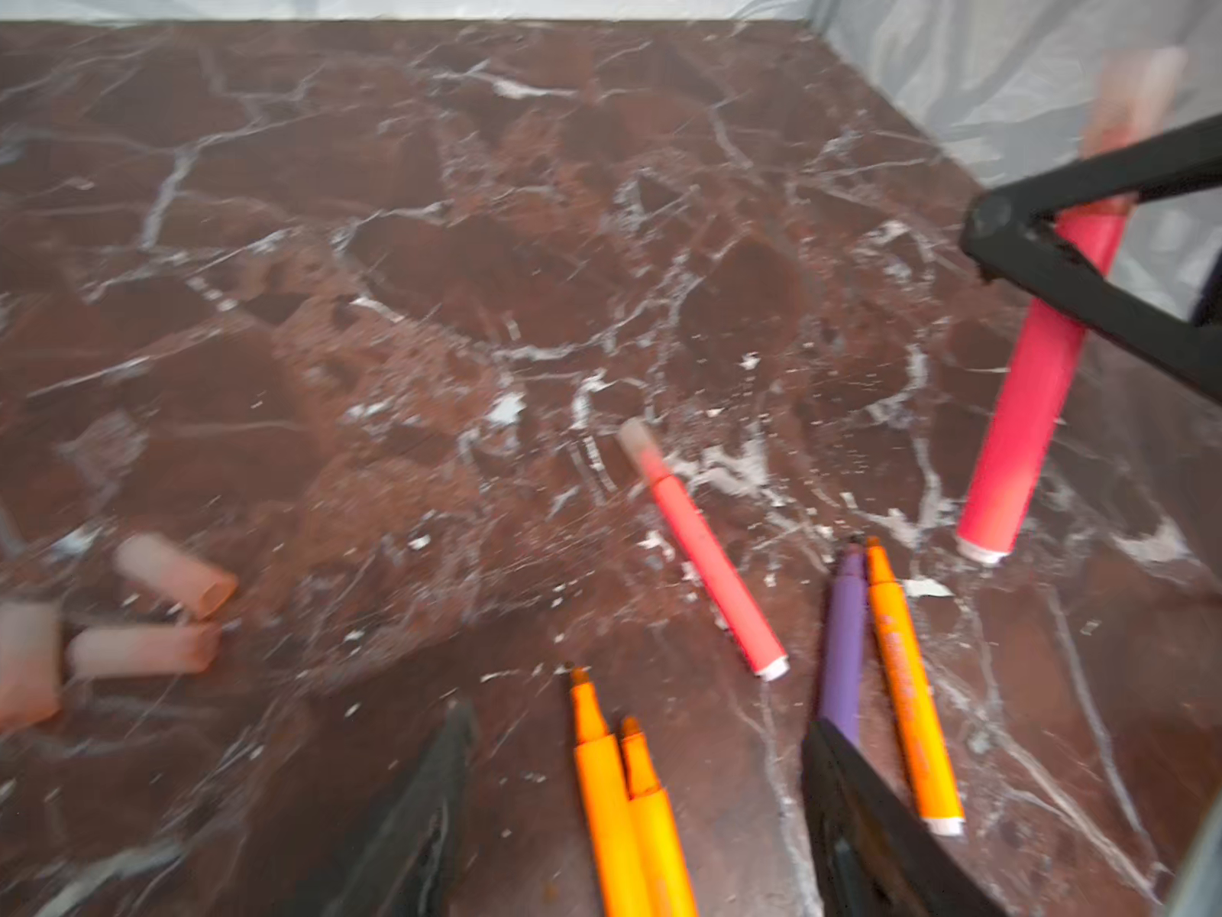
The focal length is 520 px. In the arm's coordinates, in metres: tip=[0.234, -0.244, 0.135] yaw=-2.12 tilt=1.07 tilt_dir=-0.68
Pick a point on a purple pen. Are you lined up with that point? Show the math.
Purple pen: pixel (848, 590)
Spot straight below the gripper: (551, 790)
Gap right in the picture ~ 0.137 m
Gap up in the picture ~ 0.078 m
Picture right, in the arm's axes = (cos(yaw), sin(yaw)) = (cos(-2.12), sin(-2.12)) = (-0.522, -0.853)
Picture up, in the arm's axes = (-sin(yaw), cos(yaw)) = (0.853, -0.522)
Move = gap right * picture right + gap up * picture up = 0.137 * (-0.522, -0.853) + 0.078 * (0.853, -0.522) = (-0.005, -0.158) m
Target = tip + move = (0.234, -0.244) + (-0.005, -0.158) = (0.229, -0.402) m
Length of the move = sqrt((-0.005)**2 + (-0.158)**2) = 0.158 m
Lined up (within 0.02 m)? 0.158 >= 0.02, so no
